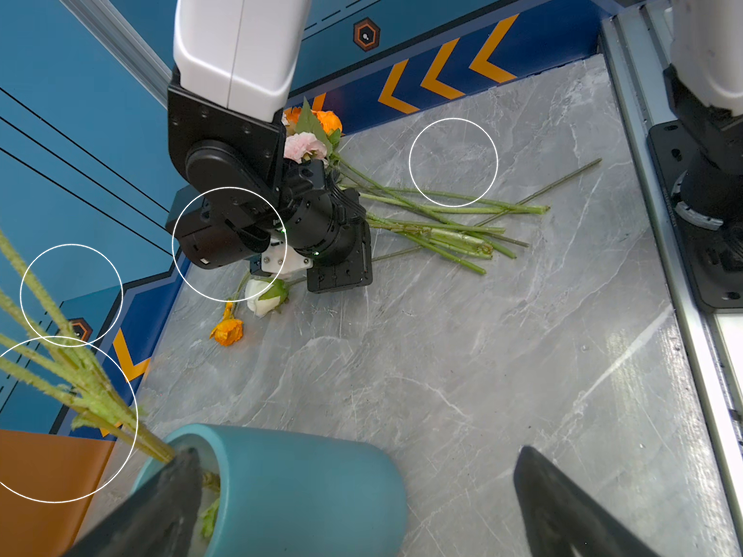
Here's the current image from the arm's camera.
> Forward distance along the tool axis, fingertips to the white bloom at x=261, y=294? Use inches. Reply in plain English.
Estimated 13.2 in.
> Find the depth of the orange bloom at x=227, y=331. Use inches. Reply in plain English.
Roughly 18.7 in from the viewpoint.
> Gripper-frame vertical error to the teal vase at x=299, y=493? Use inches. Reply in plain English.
You need 3.5 in down.
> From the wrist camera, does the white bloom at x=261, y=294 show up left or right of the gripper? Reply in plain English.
It's left for the white bloom at x=261, y=294.
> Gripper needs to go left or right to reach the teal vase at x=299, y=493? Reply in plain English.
Left.
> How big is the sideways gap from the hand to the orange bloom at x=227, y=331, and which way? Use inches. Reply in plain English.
Probably 7.4 in to the left.
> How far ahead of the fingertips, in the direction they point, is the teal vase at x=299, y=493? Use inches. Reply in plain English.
Approx. 1.9 in.
